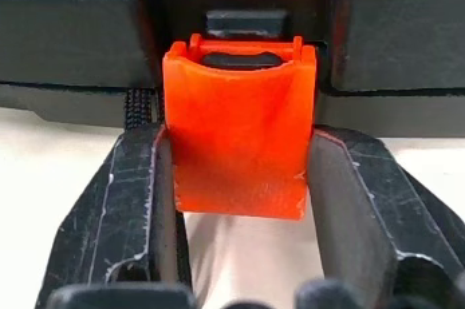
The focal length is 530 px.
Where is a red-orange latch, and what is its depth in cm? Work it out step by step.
Location: (239, 123)
Edge pixels: (167, 125), (311, 128)
Apparent span = √((311 − 167)² + (128 − 125)²) = 144 px
True span ≈ 2.7 cm
Distance = focal length × true span ÷ apparent span = 530 × 2.7 ÷ 144 = 9.9 cm
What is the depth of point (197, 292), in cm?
12.5
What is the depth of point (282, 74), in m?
0.094
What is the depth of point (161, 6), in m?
0.102
